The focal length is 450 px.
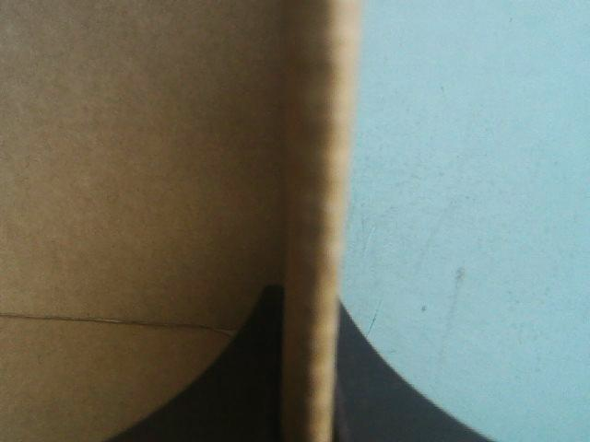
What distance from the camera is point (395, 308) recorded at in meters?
0.332

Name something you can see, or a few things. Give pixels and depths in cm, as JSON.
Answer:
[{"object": "teal-green cover", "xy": [462, 183], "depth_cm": 35.4}]

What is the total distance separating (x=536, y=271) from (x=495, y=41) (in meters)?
0.188

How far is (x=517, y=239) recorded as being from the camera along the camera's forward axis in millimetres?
351

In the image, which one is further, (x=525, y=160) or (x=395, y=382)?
(x=525, y=160)

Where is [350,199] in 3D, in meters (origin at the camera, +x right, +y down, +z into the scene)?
(0.043, 0.000, 0.343)

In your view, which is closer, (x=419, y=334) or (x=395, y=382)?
(x=395, y=382)

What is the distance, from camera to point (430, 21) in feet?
1.234

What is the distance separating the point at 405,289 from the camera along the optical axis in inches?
13.20

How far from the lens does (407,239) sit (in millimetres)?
342

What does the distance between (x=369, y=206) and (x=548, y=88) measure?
0.598ft

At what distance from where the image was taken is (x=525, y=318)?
34.1 cm

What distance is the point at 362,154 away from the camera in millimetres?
350

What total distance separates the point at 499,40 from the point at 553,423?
0.297 meters

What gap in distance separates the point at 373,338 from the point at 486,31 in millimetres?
265

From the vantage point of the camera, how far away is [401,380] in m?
0.076

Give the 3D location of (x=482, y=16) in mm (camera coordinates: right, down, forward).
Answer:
(157, -152, 382)
